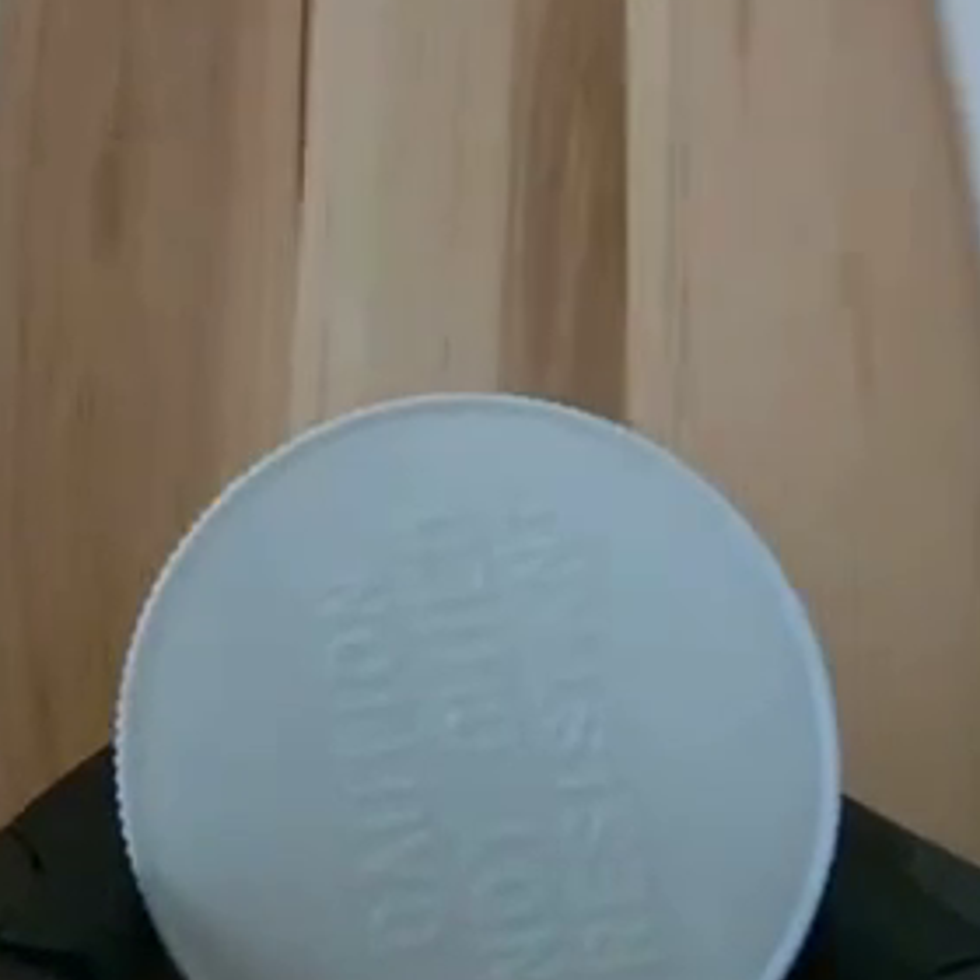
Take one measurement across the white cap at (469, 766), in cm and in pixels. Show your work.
Real size: about 4.7 cm
Opposite edges: (117, 766), (834, 766)
Size in the image = 834 - 117 = 717 px
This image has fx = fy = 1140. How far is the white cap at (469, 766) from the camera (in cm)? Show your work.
Depth = focal length * real size / size in the image = 1140 * 4.7 / 717 = 7.5 cm
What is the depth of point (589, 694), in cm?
7.6
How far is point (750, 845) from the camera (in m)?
0.073
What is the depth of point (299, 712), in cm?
7.6
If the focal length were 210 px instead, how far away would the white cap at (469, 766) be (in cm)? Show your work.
Depth = focal length * real size / size in the image = 210 * 4.7 / 717 = 1.4 cm
